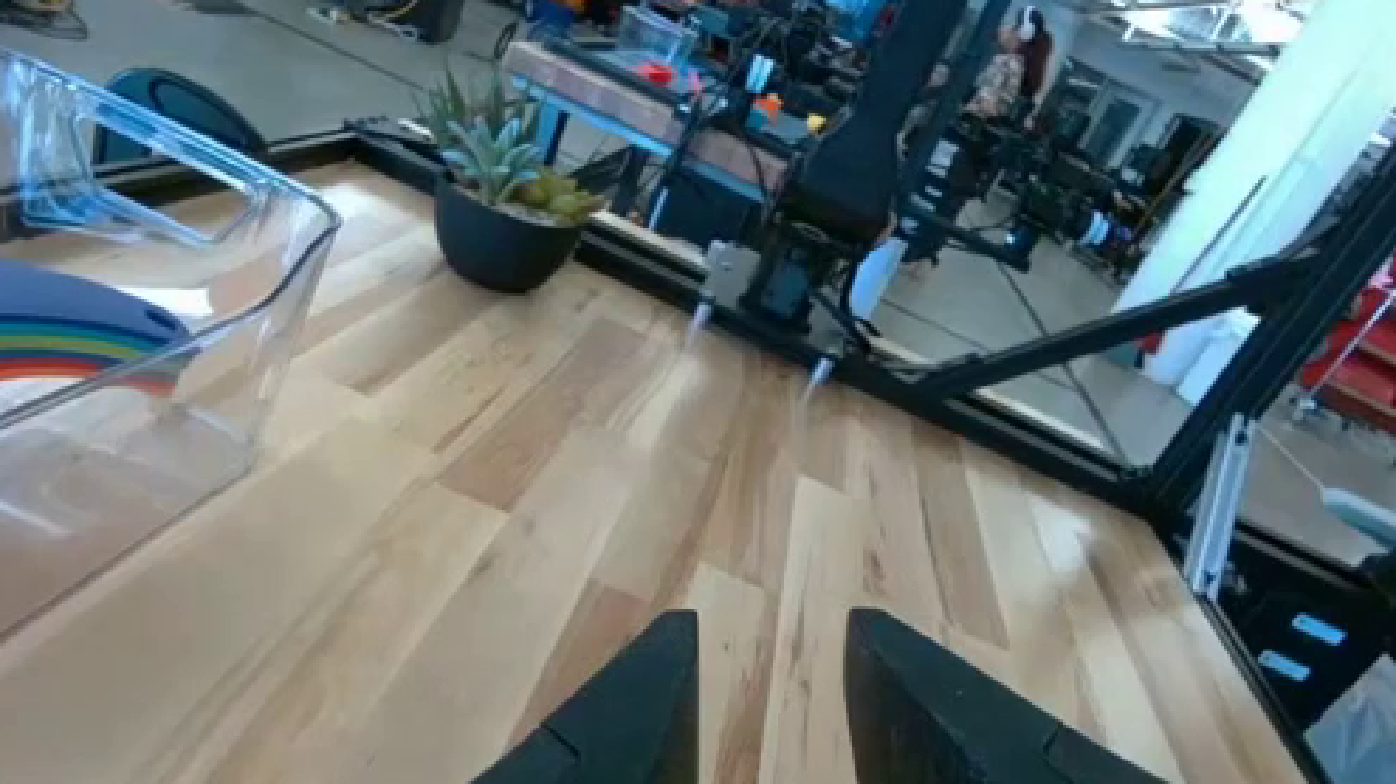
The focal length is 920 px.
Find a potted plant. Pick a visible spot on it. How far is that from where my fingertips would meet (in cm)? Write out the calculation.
Where the fingertips would meet: pixel (784, 656), depth ≈ 11.0 cm
Potted plant: pixel (514, 210), depth ≈ 60.0 cm
Forward = object depth − fingertip depth = 60.0 − 11.0 = 49.0 cm
Right of the fingertips ≈ -13.2 cm
Down from the fingertips ≈ -20.7 cm
Distance = √(forward² + right² + down²) = √(49.0² + (-13.2)² + (-20.7)²) = 54.8 cm
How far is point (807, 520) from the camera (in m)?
0.53
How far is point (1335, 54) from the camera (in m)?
3.46
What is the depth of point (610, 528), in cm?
43.9
